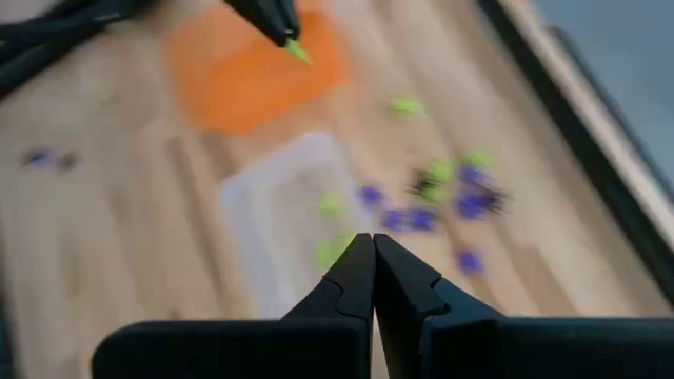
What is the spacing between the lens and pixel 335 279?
0.240 feet

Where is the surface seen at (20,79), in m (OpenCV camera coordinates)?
(-0.506, -0.173, 0.530)

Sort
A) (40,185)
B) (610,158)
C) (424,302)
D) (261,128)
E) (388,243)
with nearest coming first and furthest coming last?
(424,302)
(388,243)
(610,158)
(261,128)
(40,185)

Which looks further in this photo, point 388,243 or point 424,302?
point 388,243

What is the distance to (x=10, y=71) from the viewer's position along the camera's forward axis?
20.63 inches

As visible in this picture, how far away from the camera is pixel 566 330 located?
35 mm

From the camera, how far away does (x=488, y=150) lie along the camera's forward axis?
34.4cm

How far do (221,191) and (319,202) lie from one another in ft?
0.420

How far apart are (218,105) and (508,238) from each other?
368 millimetres

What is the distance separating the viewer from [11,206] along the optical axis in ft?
1.656

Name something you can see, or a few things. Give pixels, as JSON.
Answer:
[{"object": "green trinket", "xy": [297, 50]}]

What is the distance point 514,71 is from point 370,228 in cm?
22.0

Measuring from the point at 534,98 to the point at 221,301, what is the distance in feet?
1.324

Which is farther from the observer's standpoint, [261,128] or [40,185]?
[40,185]

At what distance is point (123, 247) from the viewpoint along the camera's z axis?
17.42 inches

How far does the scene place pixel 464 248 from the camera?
0.337m

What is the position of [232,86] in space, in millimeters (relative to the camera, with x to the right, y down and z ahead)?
(-142, -131, 433)

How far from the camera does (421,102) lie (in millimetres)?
368
